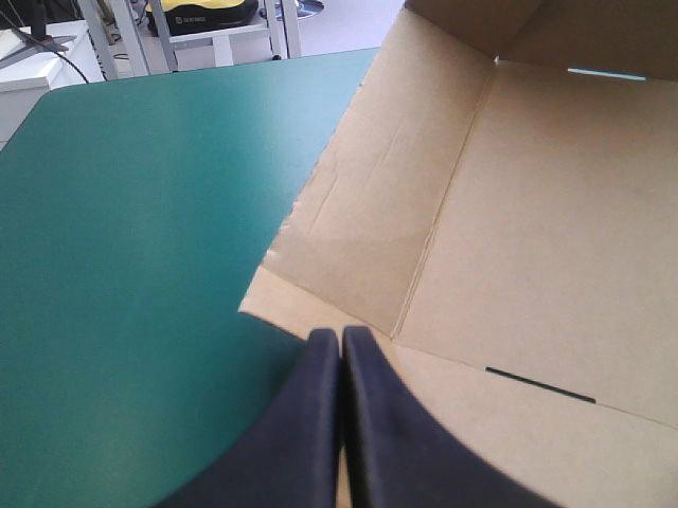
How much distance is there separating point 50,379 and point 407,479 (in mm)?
335

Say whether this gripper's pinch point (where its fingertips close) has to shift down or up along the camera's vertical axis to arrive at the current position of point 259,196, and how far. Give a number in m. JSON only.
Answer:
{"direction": "up", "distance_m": 0.060}

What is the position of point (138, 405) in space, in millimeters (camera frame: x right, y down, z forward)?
(-116, 105, 311)

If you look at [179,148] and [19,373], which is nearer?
[19,373]

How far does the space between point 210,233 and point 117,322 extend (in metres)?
0.105

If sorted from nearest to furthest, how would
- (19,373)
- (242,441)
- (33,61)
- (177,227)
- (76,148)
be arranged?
(242,441) → (19,373) → (177,227) → (76,148) → (33,61)

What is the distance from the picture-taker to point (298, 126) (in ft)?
1.894

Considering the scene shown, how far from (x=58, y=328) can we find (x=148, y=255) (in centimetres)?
8.5

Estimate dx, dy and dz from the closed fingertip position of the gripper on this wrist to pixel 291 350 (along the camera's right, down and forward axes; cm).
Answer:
(-2.9, 4.7, 21.5)

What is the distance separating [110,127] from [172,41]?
88.39 inches

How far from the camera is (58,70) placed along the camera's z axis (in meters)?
1.308

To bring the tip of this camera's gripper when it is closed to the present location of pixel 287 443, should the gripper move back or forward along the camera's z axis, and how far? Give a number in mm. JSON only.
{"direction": "back", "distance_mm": 47}

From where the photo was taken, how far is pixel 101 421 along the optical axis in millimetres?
305

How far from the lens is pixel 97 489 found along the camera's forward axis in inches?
10.79

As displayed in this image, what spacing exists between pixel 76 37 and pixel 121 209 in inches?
48.56

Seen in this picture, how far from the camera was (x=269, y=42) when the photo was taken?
110.93 inches

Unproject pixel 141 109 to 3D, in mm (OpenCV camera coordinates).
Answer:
(-237, -145, 647)

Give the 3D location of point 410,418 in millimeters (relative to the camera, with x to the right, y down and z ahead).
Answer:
(11, 29, 80)

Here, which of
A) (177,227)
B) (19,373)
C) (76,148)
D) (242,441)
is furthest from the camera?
(76,148)

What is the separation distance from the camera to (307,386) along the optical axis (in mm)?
89

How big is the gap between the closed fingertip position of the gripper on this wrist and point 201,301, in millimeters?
274

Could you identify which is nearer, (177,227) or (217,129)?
(177,227)

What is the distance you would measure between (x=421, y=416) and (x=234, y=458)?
28mm

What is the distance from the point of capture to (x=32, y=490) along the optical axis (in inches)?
10.88

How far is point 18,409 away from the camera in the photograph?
317mm

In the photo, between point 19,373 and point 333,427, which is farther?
point 19,373

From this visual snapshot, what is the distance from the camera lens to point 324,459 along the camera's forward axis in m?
0.069
